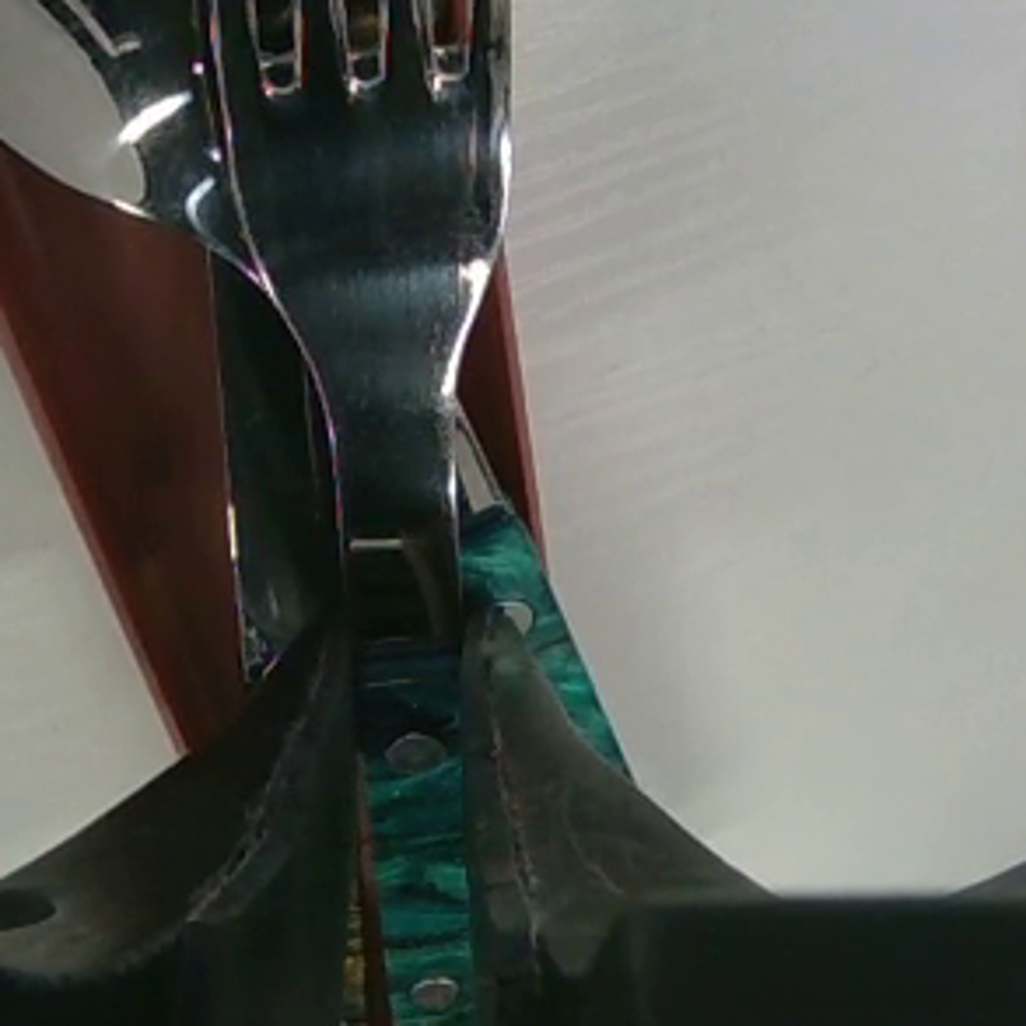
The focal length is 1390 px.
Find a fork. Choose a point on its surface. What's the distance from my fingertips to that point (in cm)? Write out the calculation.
Where the fingertips would meet: at (413, 648), depth ~ 14.9 cm
Fork: at (365, 134), depth ~ 11.3 cm
Ahead = object depth - fingertip depth = 11.3 - 14.9 = -3.6 cm
Right of the fingertips ~ -0.3 cm
Down from the fingertips ~ -4.6 cm
Total distance = sqrt(ahead**2 + right**2 + down**2) = sqrt((-3.6)**2 + (-0.3)**2 + (-4.6)**2) = 5.8 cm
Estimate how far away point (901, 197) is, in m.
0.17
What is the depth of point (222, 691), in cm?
15.3
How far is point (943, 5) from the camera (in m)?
0.16
